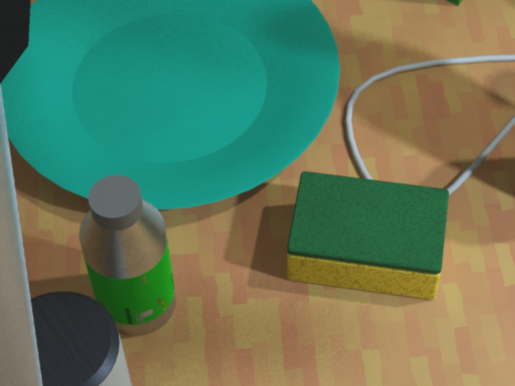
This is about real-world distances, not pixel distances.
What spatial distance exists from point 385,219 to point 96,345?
22.8cm

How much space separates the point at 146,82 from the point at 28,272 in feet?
0.577

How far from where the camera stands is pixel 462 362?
2.395ft

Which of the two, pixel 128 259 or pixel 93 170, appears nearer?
pixel 128 259

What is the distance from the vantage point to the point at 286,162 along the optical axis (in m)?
0.794

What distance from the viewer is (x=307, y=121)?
82.0cm

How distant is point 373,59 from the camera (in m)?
0.877

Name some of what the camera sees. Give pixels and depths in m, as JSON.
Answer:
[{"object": "plate", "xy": [170, 93], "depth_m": 0.857}]

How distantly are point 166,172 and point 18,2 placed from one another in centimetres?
61.7

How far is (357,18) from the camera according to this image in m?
0.902

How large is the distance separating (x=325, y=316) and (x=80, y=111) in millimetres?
243

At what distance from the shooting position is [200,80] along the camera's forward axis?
86.4 centimetres

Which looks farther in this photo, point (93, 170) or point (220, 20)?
point (220, 20)

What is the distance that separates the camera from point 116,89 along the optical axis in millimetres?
860

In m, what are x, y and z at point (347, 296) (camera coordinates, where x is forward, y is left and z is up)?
(0.759, -0.059, -0.068)

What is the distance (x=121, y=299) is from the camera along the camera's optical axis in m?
0.707

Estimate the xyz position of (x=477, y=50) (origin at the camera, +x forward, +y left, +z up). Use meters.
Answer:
(0.880, -0.167, 0.108)

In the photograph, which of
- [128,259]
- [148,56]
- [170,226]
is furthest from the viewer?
[148,56]
